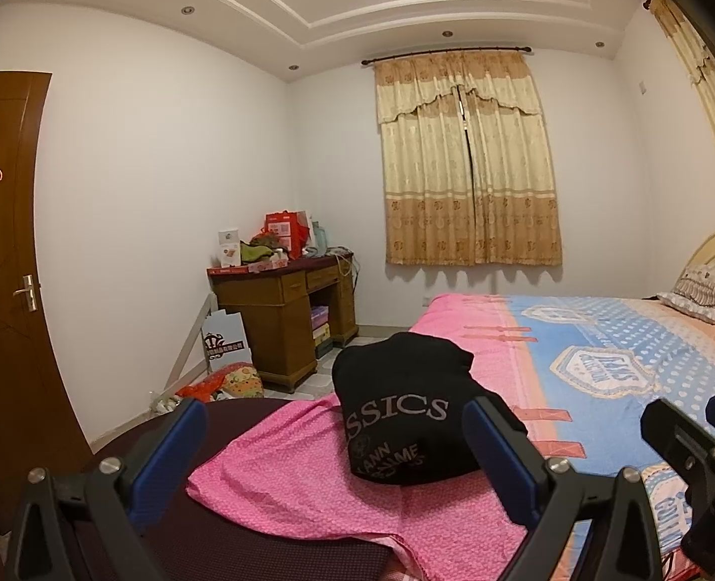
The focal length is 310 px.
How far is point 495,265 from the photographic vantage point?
219.6 cm

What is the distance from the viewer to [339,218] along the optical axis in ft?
8.501

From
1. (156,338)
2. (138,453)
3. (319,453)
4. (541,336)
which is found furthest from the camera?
(156,338)

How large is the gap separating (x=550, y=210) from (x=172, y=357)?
2.735 metres

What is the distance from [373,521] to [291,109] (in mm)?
3123

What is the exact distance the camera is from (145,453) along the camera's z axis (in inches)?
2.53

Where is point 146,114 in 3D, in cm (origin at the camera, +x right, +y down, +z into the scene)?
(-117.2, -105.3, 123.5)

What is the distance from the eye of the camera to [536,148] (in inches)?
74.28

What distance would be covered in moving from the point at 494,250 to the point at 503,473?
2.307 meters

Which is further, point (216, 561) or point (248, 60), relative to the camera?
point (248, 60)

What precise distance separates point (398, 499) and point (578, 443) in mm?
334

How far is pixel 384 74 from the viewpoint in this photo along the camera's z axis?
85.99 inches

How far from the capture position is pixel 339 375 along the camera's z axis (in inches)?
20.40

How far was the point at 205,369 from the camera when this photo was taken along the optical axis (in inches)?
66.79

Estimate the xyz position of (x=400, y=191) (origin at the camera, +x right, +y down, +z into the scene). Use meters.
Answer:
(0.349, -0.790, 2.343)

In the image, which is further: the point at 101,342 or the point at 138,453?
the point at 101,342

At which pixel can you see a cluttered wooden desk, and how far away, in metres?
(287, 312), 1.709 metres

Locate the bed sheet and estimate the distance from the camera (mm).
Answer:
(322, 492), 346 mm

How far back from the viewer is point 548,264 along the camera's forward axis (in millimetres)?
1987

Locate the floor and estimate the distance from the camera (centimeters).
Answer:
(322, 382), 187.2 centimeters
